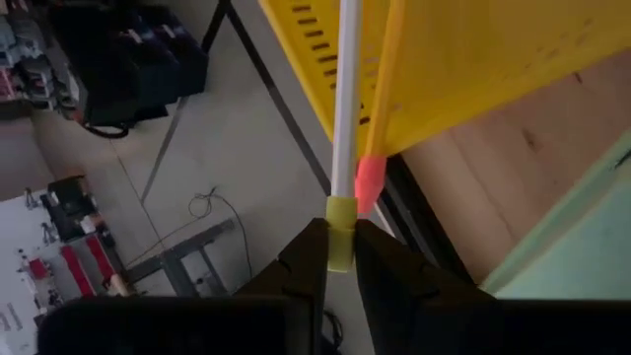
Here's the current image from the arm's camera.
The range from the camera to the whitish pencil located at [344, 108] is 10.3 cm.
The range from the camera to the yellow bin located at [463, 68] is 14.1 cm.
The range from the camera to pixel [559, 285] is 10.8 cm.
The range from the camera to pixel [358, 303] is 164.0 cm.
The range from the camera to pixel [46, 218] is 482.4 cm.
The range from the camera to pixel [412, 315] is 6.0 cm.
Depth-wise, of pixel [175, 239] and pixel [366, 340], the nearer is pixel [366, 340].
